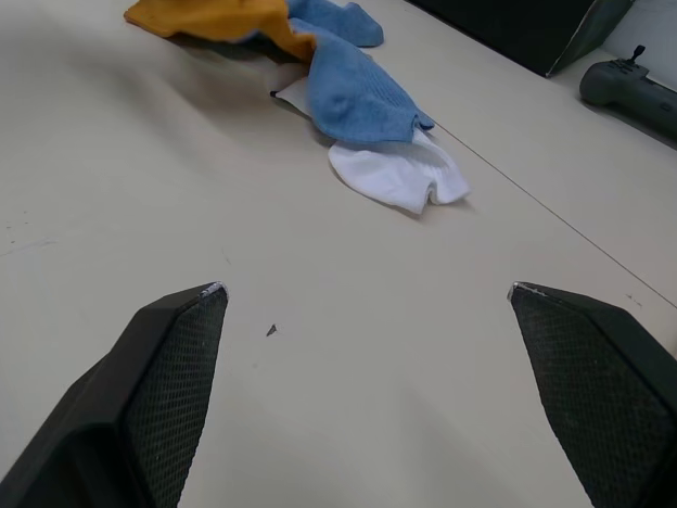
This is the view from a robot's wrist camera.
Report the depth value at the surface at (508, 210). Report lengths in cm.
Around 29.9 centimetres
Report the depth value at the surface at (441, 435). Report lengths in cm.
Around 17.8 centimetres
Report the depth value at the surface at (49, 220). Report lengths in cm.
Around 20.4 centimetres
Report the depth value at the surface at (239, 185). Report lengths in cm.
Around 25.5 centimetres
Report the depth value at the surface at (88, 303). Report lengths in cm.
Around 18.2 centimetres
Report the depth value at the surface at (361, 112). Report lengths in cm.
Around 30.5 centimetres
